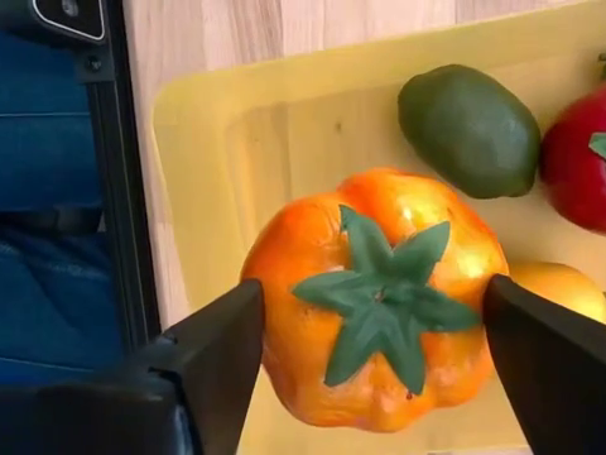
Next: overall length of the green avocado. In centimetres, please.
7.5 cm.
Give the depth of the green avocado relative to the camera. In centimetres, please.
Approximately 18.1 cm.
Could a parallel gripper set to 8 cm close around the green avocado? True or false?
true
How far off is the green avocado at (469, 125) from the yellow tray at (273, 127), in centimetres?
My estimate is 11.1 cm.
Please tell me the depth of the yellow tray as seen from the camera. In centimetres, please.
About 23.7 cm from the camera.
